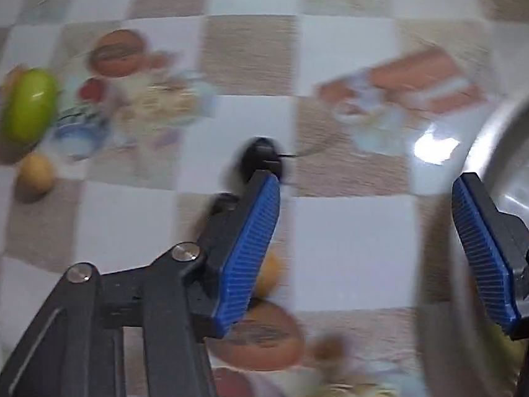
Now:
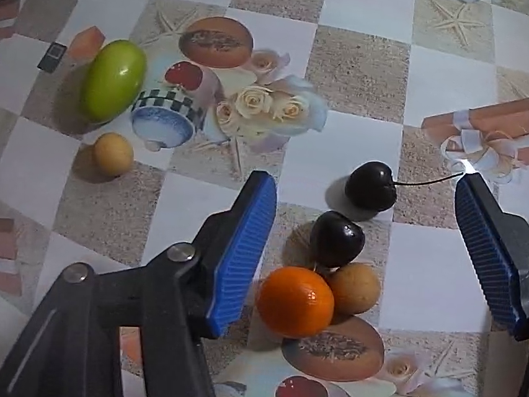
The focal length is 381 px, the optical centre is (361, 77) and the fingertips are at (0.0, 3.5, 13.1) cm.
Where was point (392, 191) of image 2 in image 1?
[277, 163]
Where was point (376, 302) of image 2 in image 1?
[285, 283]
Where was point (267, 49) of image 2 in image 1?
[161, 50]
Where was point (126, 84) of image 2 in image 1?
[39, 107]
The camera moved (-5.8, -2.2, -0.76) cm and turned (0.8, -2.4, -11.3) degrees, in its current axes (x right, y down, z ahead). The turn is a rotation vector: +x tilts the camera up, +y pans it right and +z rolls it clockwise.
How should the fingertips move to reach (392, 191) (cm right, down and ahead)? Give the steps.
Match in image 1: (277, 163)
Lens distortion: small
With the camera's turn undone = (277, 163) rotated by (-0.8, 2.4, 11.3) degrees = (278, 151)
Disparity in x = 278 - 392 = -114 px
Pixels from centre = 278 - 361 = -83 px
Depth = (focal length · move right - pixels from centre · move ahead) / disparity = (381 · (-5.8) - (-83) · (-0.76)) / (-114) = (-2209.8 - 63.08) / (-114) = -2272.88 / (-114) = 19.9 cm
Right of the camera ≈ 1.7 cm
Down from the camera ≈ 6.1 cm
Offset = (right, down, depth) - fingertips = (1.7, 6.1, 19.9) - (0.0, 3.5, 13.1) = (1.7, 2.6, 6.8) cm
Is that point where the fingertips would close? no
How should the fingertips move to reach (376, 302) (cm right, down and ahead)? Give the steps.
Match in image 1: (285, 283)
Lens distortion: too large to triangulate
Depth by eye ≈ 16.5 cm
Right of the camera ≈ 0.7 cm
Down from the camera ≈ 11.1 cm
Offset = (right, down, depth) - fingertips = (0.7, 11.1, 16.5) - (0.0, 3.5, 13.1) = (0.7, 7.6, 3.4) cm
Is that point where the fingertips would close? no
